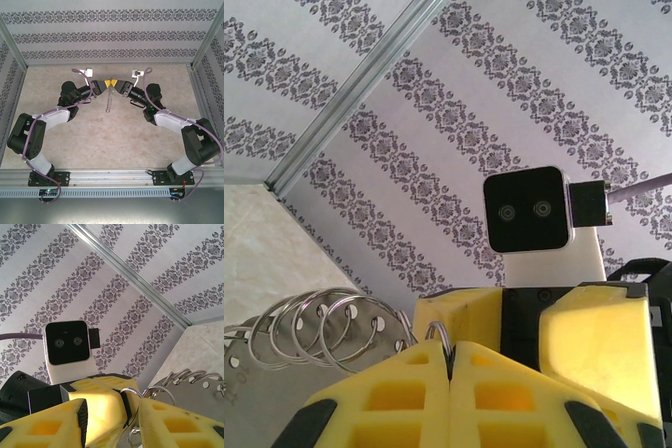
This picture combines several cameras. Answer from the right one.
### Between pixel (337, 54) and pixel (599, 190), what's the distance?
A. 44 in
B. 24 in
B

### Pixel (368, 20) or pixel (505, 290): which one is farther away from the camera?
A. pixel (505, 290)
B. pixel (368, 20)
B

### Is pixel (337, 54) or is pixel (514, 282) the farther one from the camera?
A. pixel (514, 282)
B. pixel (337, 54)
B

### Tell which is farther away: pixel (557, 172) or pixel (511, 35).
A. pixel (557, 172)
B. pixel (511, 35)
B

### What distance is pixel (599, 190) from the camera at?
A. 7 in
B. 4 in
A

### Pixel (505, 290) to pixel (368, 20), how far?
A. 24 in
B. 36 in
A

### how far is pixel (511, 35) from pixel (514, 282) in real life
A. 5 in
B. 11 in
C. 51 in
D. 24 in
D

